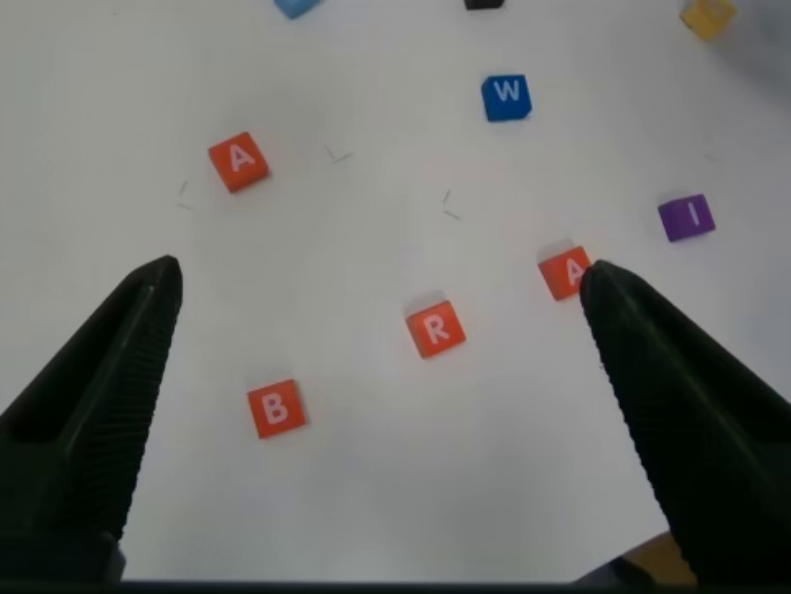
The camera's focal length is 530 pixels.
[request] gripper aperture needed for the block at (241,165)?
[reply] In reality, the block at (241,165) is 2.9 cm wide.
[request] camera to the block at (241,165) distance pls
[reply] From where the picture was taken, the block at (241,165) is about 35.1 cm away.
